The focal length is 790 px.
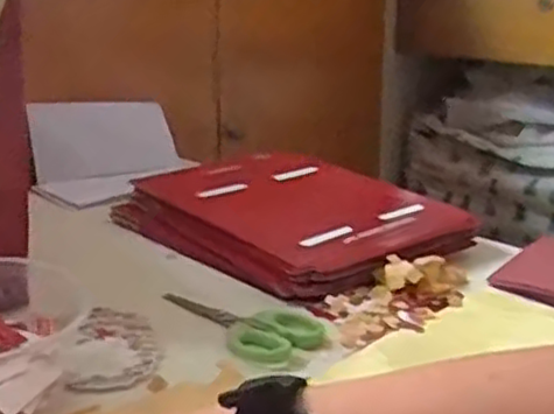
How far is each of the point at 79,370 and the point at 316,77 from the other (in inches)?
44.57

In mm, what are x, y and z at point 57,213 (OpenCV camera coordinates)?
(-222, 7, 789)

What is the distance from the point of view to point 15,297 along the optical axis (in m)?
0.564

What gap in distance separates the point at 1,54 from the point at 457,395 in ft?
1.284

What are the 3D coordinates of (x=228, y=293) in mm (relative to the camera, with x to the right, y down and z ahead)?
(-39, 68, 628)

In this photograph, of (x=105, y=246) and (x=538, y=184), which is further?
(x=538, y=184)

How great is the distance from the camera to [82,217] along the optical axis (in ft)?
2.521

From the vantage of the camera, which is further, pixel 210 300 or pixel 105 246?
pixel 105 246

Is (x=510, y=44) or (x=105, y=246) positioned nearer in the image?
(x=105, y=246)

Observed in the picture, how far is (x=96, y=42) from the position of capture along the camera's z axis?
38.36 inches

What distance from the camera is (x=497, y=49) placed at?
1.456 metres

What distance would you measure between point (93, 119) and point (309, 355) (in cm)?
45.7

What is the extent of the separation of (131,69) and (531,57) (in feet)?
2.537

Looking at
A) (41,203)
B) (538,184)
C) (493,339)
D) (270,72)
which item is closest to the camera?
(493,339)

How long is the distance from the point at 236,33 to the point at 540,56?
55.4 cm

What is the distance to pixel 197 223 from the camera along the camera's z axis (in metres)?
0.696

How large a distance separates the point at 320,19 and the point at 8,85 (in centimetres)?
98.0

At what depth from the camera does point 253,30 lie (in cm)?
149.1

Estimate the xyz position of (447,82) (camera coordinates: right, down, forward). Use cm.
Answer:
(31.9, -23.5, 149.5)

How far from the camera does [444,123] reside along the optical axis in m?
1.509

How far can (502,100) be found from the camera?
1475 mm

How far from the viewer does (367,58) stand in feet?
4.856

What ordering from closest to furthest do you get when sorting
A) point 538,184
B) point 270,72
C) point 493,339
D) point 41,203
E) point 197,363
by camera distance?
point 197,363
point 493,339
point 41,203
point 538,184
point 270,72
